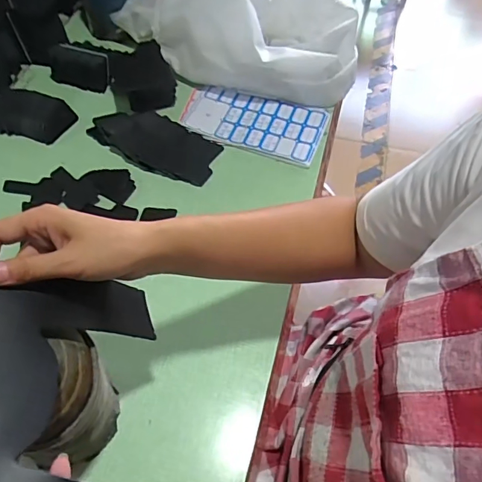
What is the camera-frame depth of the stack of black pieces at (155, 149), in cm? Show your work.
Edges: (93, 119), (208, 179)
Actual span across the line of sight ≈ 19.3 cm
Span in the image = √((208 - 93)² + (179 - 119)²) = 130 px
Focal length ≈ 450 px
Distance = focal length × actual span / span in the image = 450 × 19.3 / 130 = 66.8 cm
